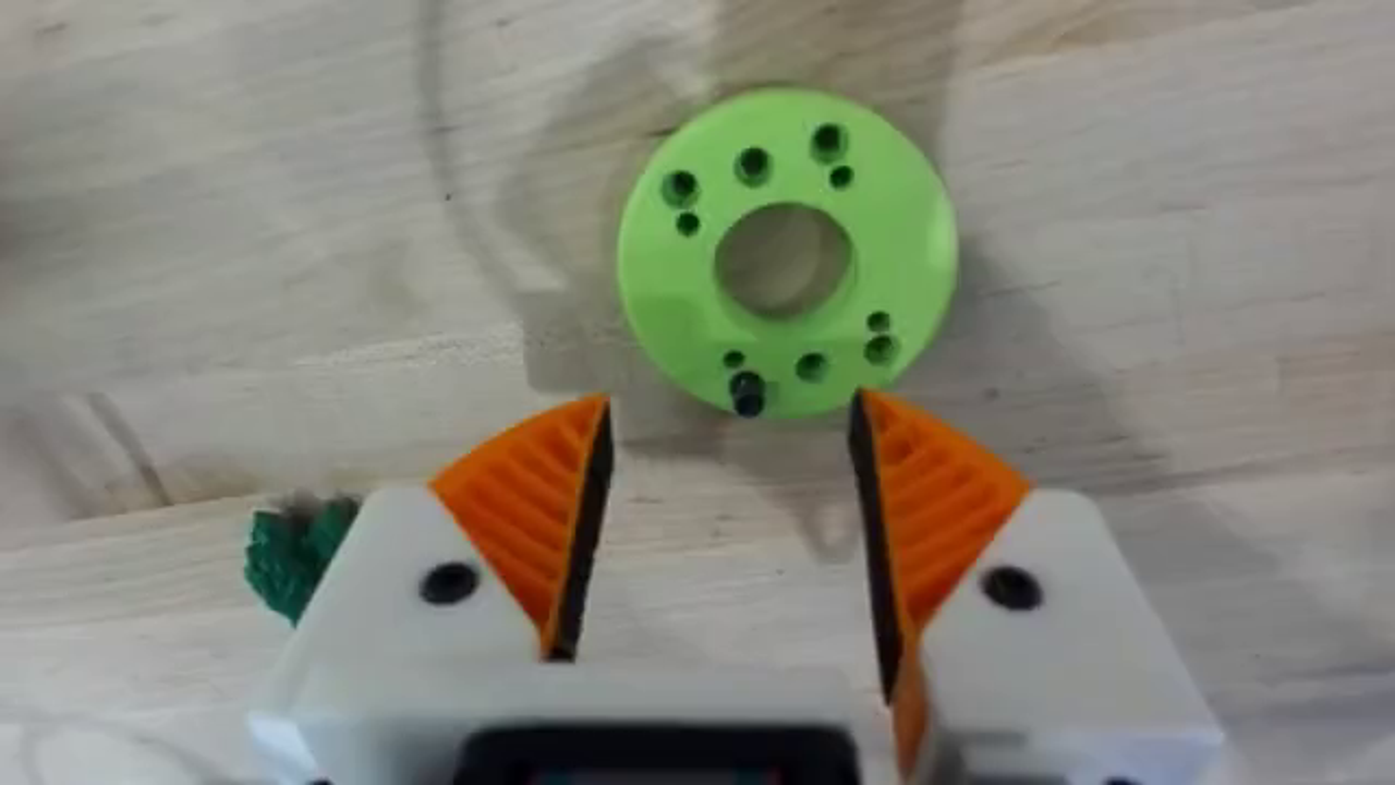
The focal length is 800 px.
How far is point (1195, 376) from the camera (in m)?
0.236
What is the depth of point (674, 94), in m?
0.210
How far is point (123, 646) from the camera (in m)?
0.310
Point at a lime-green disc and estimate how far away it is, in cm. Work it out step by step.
Position in the image: (781, 145)
Edges: (617, 252), (955, 252)
Apparent span = 955 - 617 = 338 px
Actual span: about 8.7 cm
Distance = focal length * actual span / apparent span = 800 * 8.7 / 338 = 20.6 cm
